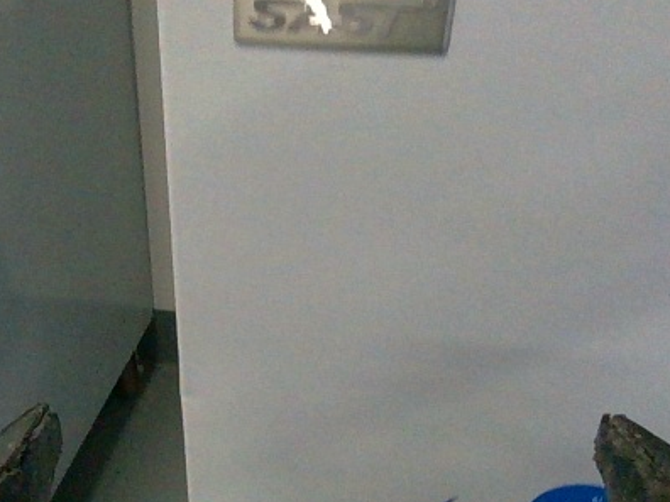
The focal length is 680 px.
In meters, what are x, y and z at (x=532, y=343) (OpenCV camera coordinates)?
(0.081, 0.039, 0.285)

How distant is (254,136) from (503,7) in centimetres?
9.4

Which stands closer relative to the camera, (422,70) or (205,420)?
(422,70)

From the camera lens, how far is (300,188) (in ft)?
0.85

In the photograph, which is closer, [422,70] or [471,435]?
[422,70]

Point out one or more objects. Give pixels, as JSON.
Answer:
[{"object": "metal badge", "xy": [344, 9]}]

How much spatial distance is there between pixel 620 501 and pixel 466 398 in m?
0.21

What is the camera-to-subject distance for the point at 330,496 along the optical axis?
1.110 feet

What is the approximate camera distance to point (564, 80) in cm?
23.9

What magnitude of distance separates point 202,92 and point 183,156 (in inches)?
0.99

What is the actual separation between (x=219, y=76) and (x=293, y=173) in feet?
0.14

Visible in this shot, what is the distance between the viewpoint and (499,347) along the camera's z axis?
28.8 cm

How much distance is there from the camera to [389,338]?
0.29 metres

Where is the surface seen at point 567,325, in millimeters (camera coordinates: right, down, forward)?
(93, 30, 280)

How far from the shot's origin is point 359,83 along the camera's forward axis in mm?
240

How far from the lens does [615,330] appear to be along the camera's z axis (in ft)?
0.92

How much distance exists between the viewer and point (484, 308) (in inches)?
11.00
